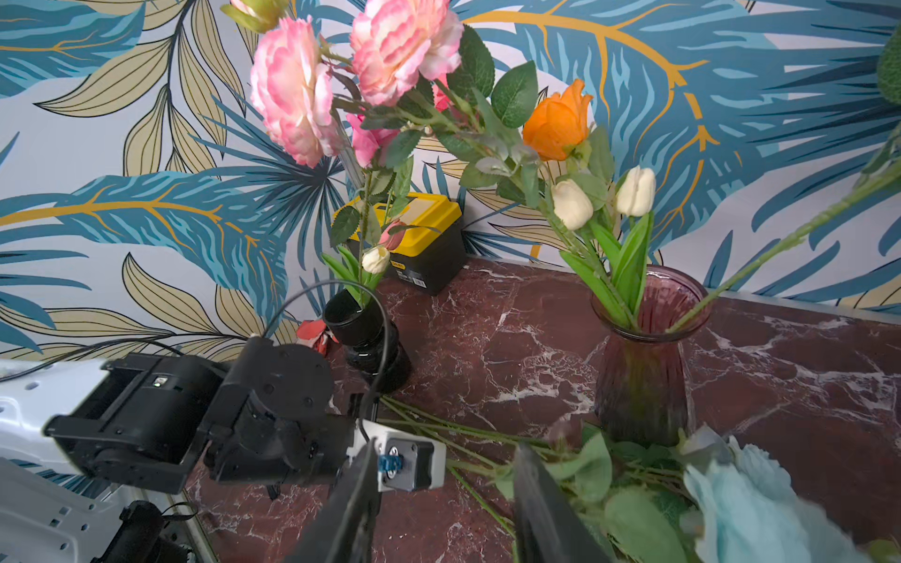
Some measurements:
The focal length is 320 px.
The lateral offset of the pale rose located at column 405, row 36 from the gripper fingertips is 22 millimetres left.
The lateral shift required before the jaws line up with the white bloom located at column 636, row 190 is 176 millimetres right.
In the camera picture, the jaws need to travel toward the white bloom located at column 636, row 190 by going up.
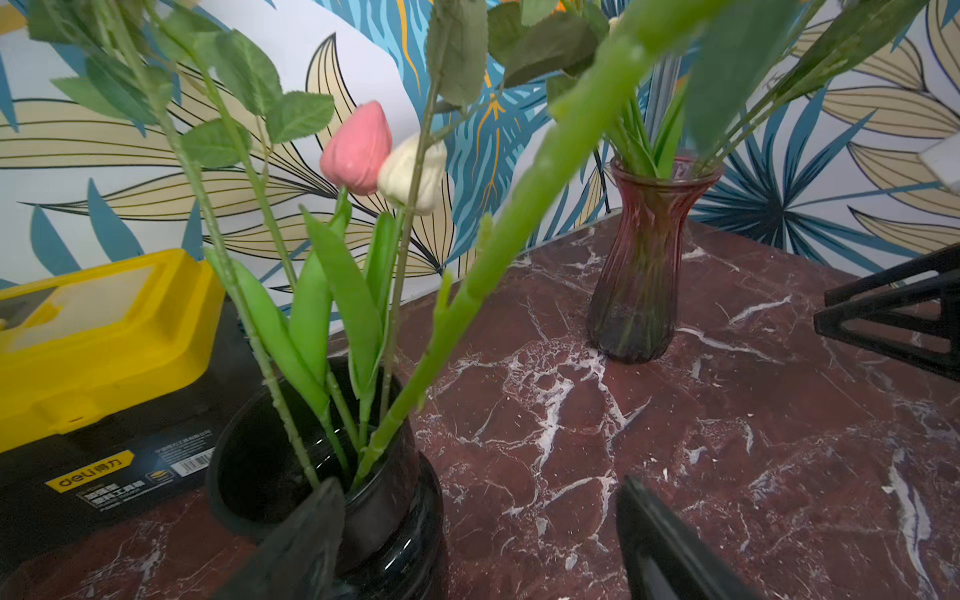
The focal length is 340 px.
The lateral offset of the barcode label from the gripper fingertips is 265 millimetres left.
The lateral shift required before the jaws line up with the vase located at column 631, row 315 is 174 millimetres right.
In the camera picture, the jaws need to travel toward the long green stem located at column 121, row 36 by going up.
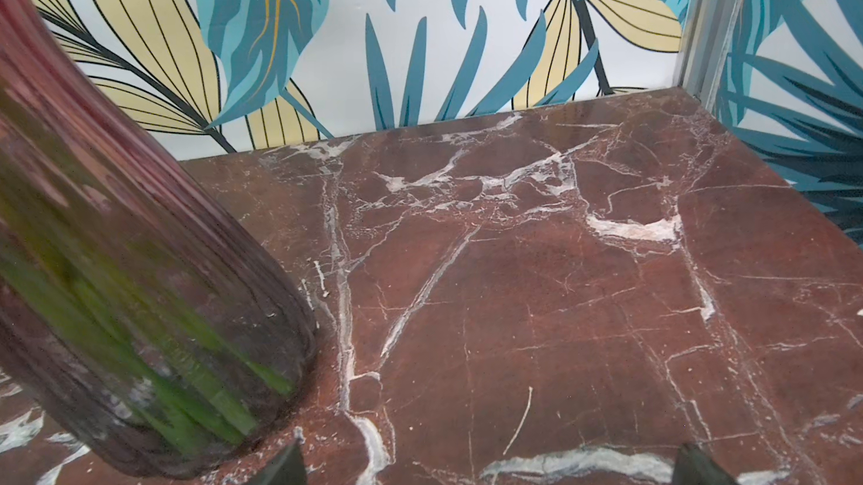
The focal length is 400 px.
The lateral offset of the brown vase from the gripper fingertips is 127 millimetres left.
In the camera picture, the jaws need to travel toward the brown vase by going up.
